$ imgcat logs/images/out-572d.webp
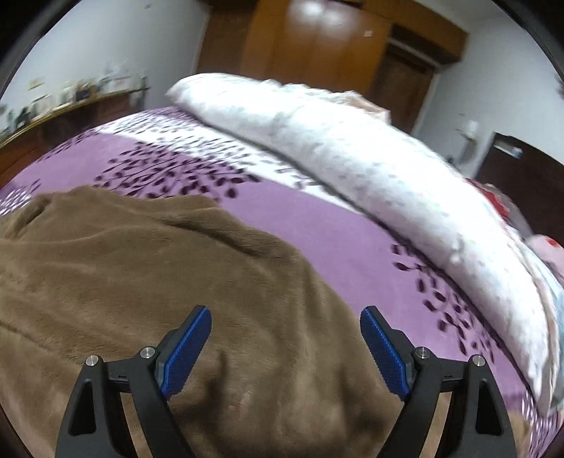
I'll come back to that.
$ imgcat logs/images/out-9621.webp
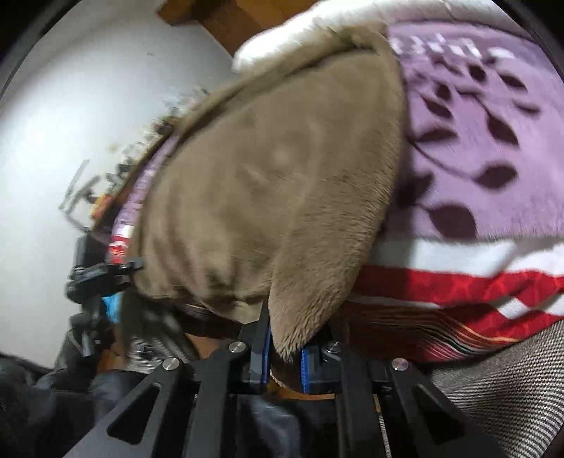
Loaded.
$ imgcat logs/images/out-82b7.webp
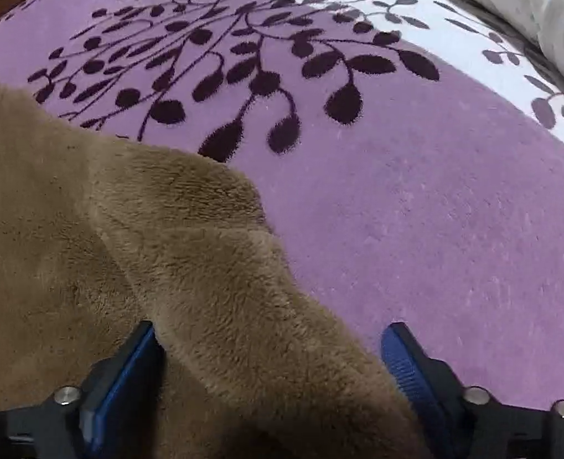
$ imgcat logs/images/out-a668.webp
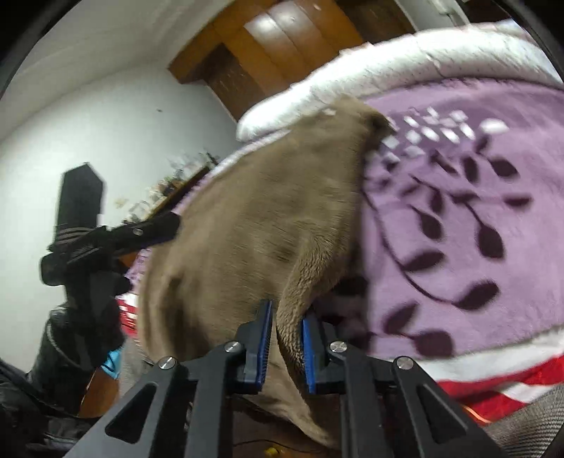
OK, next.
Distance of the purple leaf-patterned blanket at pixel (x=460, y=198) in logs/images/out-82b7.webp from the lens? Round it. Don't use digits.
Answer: thirteen centimetres
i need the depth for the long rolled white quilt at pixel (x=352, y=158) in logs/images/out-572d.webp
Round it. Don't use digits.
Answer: thirty-five centimetres
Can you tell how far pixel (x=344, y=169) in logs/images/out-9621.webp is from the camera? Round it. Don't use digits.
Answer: ten centimetres
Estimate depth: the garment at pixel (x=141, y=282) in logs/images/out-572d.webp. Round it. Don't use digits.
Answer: seventeen centimetres
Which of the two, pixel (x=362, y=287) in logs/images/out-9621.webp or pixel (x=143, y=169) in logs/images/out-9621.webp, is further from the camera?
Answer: pixel (x=143, y=169) in logs/images/out-9621.webp
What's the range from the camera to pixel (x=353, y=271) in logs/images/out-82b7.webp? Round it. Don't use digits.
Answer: twelve centimetres
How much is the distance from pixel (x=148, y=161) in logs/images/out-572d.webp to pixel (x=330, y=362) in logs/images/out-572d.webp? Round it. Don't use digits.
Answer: forty-seven centimetres
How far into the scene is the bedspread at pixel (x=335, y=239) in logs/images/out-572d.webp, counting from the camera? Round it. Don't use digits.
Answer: thirty centimetres
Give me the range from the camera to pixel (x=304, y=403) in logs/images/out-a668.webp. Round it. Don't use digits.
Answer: eight centimetres
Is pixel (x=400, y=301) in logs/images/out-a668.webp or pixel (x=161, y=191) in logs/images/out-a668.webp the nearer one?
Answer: pixel (x=400, y=301) in logs/images/out-a668.webp
